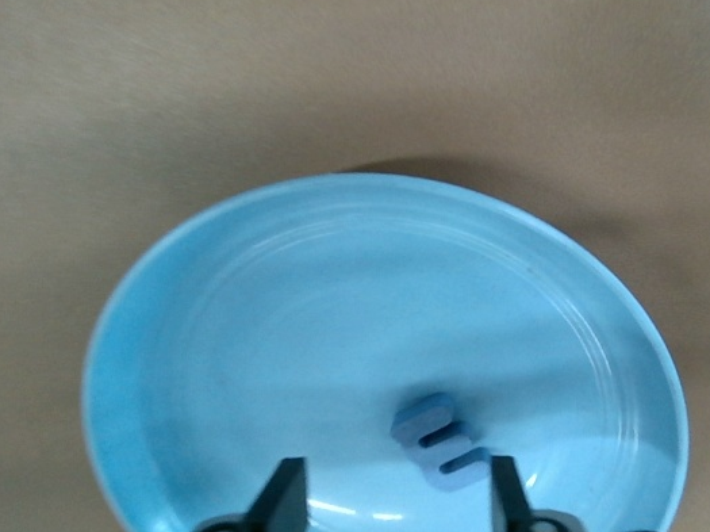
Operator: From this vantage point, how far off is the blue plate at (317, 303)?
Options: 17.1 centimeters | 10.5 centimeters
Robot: 17.1 centimeters
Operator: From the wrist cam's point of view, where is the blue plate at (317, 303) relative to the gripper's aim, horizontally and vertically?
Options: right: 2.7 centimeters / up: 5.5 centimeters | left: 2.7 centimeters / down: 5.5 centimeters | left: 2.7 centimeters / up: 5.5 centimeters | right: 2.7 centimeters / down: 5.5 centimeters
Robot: left: 2.7 centimeters / up: 5.5 centimeters
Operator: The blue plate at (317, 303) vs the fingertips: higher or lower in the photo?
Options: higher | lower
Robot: higher
